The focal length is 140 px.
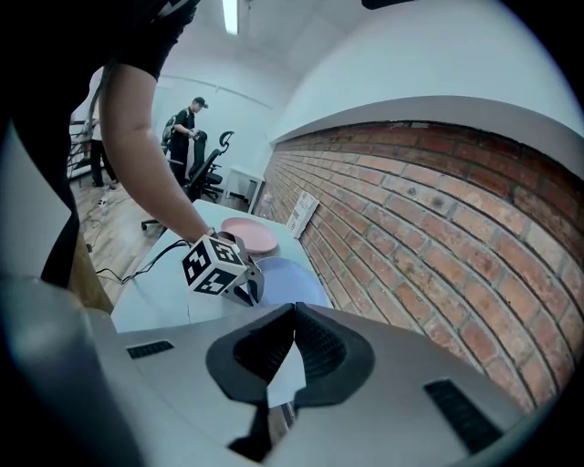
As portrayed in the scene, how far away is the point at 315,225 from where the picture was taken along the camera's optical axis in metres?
0.747

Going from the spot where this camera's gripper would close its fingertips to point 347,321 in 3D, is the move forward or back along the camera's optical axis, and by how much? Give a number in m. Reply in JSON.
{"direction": "back", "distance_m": 0.033}

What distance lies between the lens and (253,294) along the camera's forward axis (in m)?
0.304

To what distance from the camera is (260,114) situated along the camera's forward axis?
2538 mm

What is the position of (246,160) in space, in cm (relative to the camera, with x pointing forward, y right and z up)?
(290.8, -108.7, 173.2)

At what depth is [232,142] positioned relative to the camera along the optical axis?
2.649 metres

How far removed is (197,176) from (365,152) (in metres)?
1.398

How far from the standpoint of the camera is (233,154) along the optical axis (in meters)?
2.764

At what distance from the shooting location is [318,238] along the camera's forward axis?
0.689 m

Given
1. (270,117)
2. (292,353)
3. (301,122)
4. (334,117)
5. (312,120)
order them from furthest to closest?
1. (270,117)
2. (301,122)
3. (312,120)
4. (334,117)
5. (292,353)

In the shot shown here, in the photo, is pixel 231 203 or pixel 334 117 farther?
pixel 231 203

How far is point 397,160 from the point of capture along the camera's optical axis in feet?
1.273

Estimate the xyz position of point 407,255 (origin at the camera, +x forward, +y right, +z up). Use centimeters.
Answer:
(32.2, 32.2, -6.1)

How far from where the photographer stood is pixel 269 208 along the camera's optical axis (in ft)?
4.293

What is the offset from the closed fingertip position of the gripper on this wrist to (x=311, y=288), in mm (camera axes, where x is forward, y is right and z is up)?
(397, 77, -156)

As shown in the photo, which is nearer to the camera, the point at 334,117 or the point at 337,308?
the point at 337,308

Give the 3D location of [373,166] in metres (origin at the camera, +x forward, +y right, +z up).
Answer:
(0.480, 0.325, 0.275)

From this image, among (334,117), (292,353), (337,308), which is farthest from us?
(334,117)

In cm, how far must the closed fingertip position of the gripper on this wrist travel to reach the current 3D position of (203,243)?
16.4

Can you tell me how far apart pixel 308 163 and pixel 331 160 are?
32.1cm

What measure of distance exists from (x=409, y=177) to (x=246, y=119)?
3.552 metres

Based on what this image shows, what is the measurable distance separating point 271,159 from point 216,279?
10.145 ft

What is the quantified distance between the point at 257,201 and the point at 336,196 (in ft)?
7.397

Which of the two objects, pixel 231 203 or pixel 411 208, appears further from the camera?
pixel 231 203

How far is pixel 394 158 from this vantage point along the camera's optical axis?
15.68 inches

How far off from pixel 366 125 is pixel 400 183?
428 mm

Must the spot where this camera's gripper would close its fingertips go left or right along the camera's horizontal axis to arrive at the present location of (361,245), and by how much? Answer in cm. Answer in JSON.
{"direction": "right", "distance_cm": 25.2}
